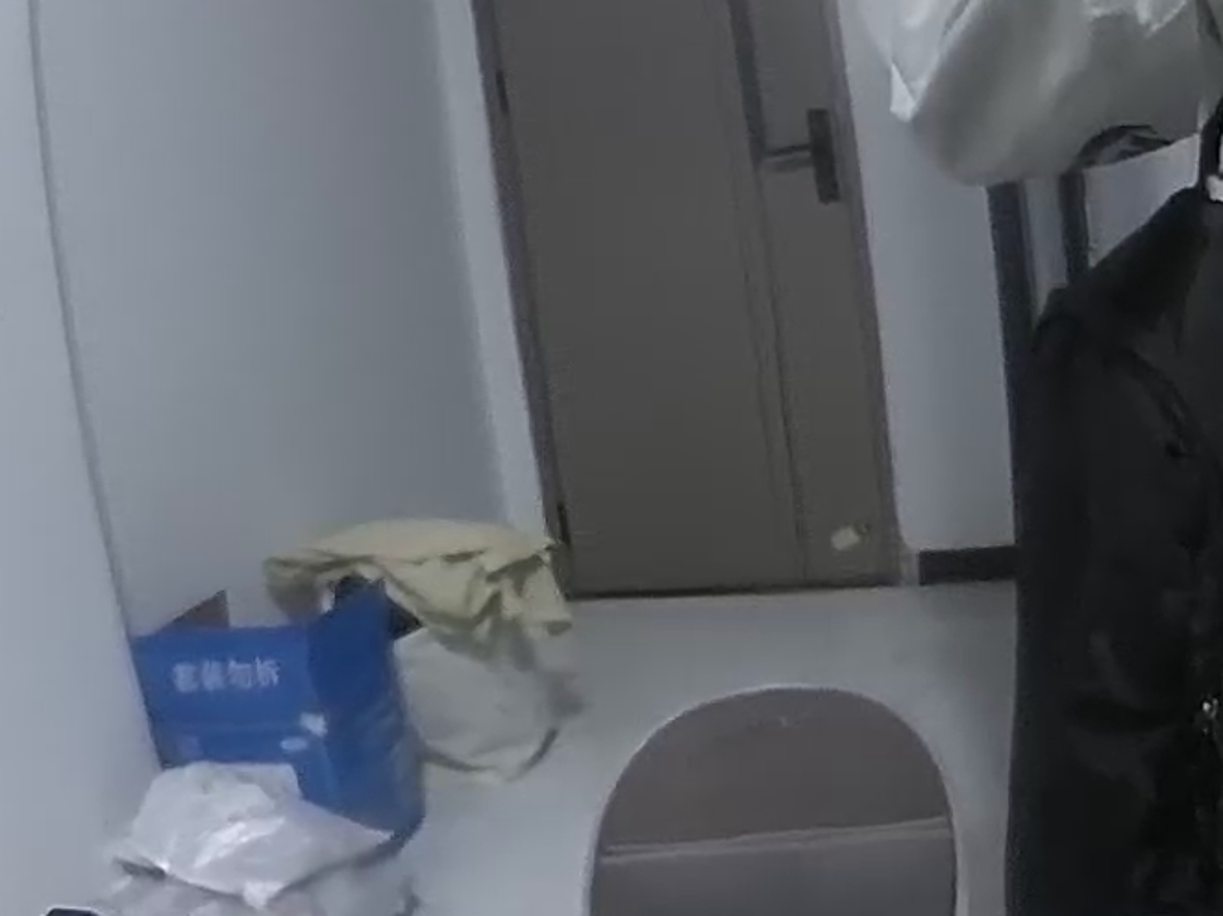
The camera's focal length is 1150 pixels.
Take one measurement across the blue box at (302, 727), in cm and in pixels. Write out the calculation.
True span ≈ 34.0 cm
Opposite edges: (159, 755), (405, 708)
Apparent span = √((405 − 159)² + (755 − 708)²) = 250 px
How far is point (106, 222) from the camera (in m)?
1.382
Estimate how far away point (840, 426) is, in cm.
247.4
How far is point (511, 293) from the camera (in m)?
2.540
